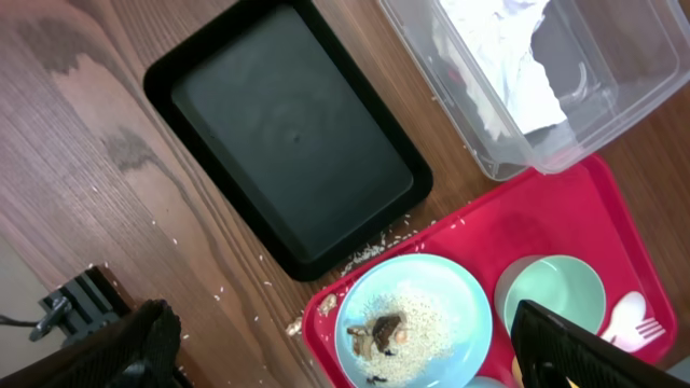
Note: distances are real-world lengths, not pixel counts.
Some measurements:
distance from the spot at (31,324) to the spot at (666,179)? Reply in plain English. About 783 mm apart.
what is distance between the spot at (355,71) and the spot at (248,134)
Reply in plain English. Around 140 mm, point to point.
Tell me how far into the scene the spot at (355,71) sits, measured from the camera. Reply in plain English. 396 mm or so.
The spot at (508,35) — depth? Reply in plain English. Approximately 379 mm.
What's the camera's distance to the spot at (537,78)? Reply in plain English. Approximately 400 mm.
